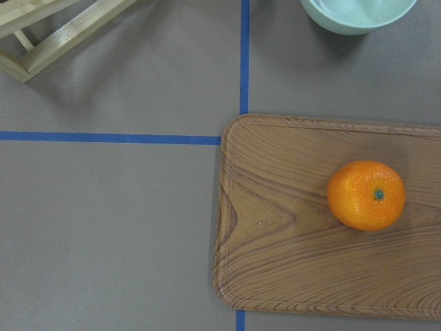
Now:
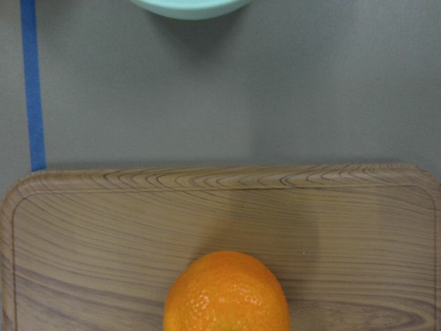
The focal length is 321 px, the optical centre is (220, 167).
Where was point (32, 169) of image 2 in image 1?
[240, 113]
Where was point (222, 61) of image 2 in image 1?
[354, 61]
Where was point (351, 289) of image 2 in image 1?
[427, 196]
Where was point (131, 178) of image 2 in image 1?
[303, 121]
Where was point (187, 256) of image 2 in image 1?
[332, 168]
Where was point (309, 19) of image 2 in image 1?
[404, 42]
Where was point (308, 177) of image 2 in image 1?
[404, 129]
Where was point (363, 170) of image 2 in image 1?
[435, 128]
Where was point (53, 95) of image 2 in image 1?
[257, 72]
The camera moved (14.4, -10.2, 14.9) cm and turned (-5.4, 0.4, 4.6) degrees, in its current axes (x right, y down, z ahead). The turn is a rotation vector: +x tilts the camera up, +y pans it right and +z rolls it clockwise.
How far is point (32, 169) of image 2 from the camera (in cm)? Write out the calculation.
Match in image 1: (240, 113)
Lens distortion: small
Corrected for the turn = (240, 113) rotated by (5.4, -0.4, -4.6) degrees = (232, 80)
Shift in x = 232 − 32 = 200 px
Pixels from centre = 232 − 220 = 12 px
Depth = (focal length × move right − pixels from centre × move ahead) / shift = (321 × 14.4 − 12 × 14.9) / 200 = (4622.4 − 178.8) / 200 = 4443.6 / 200 = 22.2 cm
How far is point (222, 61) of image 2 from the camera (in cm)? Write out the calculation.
Match in image 1: (354, 61)
Lens distortion: small
Corrected for the turn = (354, 61) rotated by (5.4, -0.4, -4.6) degrees = (346, 16)
Shift in x = 346 − 222 = 124 px
Pixels from centre = 346 − 220 = 126 px
Depth = (focal length × move right − pixels from centre × move ahead) / shift = (321 × 14.4 − 126 × 14.9) / 124 = (4622.4 − 1877.4) / 124 = 2745 / 124 = 22.1 cm
